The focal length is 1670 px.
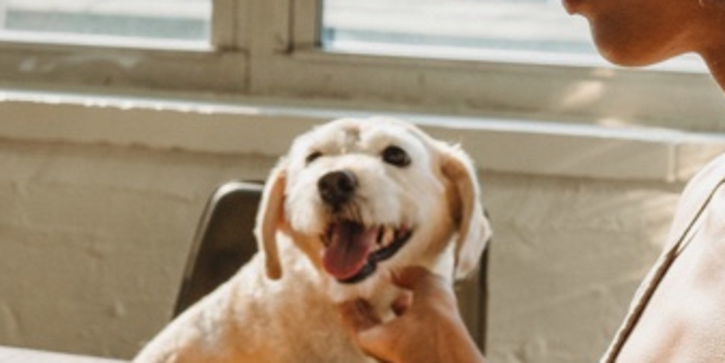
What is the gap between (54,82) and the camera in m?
3.03

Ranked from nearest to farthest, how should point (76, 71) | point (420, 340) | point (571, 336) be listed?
point (420, 340)
point (571, 336)
point (76, 71)

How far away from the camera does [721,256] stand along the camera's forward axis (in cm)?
127

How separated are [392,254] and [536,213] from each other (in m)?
0.66

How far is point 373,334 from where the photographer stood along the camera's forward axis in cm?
151

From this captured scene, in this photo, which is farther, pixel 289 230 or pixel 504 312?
pixel 504 312

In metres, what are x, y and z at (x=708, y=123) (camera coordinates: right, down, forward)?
(0.55, -0.09, 2.66)

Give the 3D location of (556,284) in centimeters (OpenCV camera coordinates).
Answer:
(30, 16, 255)

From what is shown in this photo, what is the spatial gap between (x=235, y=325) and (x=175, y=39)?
1.16 meters

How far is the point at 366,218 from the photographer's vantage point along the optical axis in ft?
6.05

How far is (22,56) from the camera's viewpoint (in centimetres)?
305

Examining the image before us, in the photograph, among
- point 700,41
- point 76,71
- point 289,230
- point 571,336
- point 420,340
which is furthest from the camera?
point 76,71

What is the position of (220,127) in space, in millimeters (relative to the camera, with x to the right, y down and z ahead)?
(-228, -86, 2675)

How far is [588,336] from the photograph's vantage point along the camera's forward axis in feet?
8.32

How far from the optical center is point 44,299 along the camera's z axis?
9.41 ft

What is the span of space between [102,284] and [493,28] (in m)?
0.79

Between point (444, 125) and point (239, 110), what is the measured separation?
13.7 inches

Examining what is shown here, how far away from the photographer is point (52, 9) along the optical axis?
10.1ft

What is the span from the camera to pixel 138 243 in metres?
2.77

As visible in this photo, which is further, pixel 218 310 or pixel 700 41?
pixel 218 310

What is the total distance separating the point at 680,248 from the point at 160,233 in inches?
58.7

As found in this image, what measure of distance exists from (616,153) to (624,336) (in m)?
1.18

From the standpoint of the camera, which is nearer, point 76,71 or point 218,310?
point 218,310
